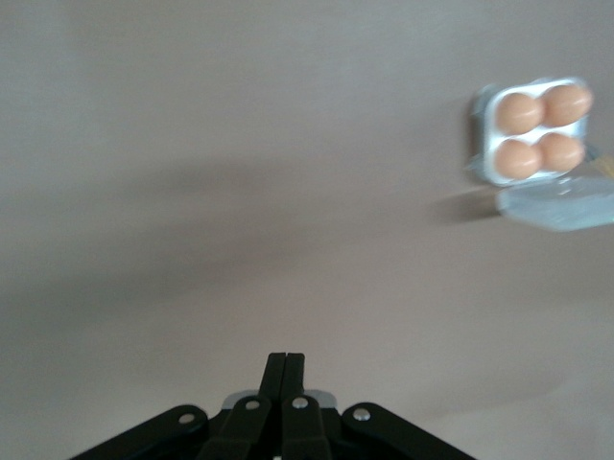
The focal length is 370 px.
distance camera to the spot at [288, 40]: 35.7 centimeters
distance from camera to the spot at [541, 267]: 47.6 centimeters
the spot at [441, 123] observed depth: 40.0 centimeters
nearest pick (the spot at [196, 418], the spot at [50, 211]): The spot at [196, 418]
